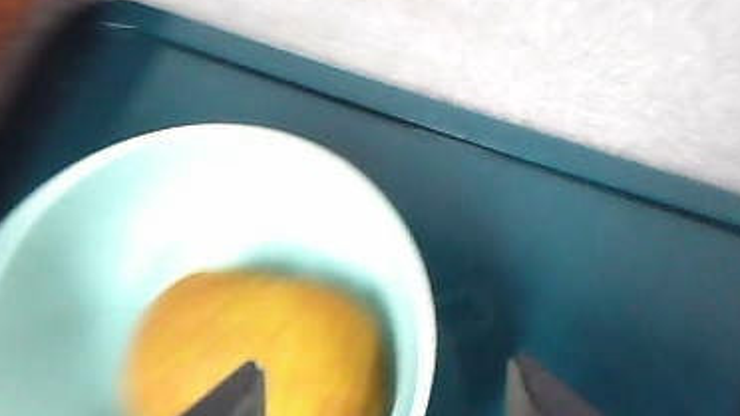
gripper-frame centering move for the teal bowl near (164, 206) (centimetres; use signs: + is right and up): -6.5, -3.3
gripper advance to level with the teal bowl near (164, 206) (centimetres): 14.0
